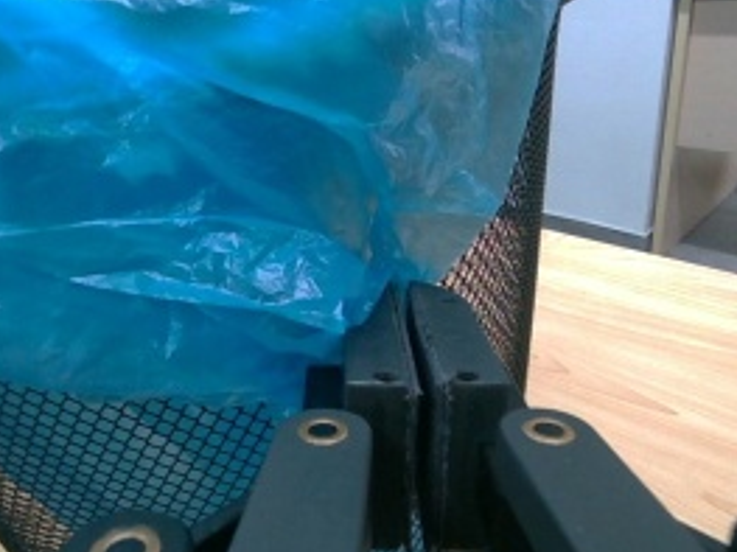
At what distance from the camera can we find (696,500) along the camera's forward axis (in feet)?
1.06

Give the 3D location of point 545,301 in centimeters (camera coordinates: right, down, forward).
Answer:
(14.5, 2.1, 50.5)

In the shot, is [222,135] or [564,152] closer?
[222,135]

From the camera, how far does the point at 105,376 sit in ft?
0.30

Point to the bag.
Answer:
(105, 169)

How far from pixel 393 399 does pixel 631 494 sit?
0.095 feet

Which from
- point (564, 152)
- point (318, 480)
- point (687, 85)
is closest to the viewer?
point (318, 480)

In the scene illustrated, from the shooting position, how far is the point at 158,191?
0.287 feet

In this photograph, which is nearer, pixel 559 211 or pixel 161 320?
pixel 161 320

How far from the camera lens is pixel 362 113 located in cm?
9.0

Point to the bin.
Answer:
[500, 239]

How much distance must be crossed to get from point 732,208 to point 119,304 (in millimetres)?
2146

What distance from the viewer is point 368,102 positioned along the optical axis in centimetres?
9.0

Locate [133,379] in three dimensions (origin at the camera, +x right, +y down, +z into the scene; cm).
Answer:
(-3.6, 1.6, 9.2)

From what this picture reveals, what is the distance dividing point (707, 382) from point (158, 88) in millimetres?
412

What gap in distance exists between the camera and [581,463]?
6.3cm

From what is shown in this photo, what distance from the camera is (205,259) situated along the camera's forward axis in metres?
0.09

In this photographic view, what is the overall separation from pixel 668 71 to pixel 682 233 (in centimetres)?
51.6

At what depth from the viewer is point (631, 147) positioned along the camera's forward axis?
159.3 cm
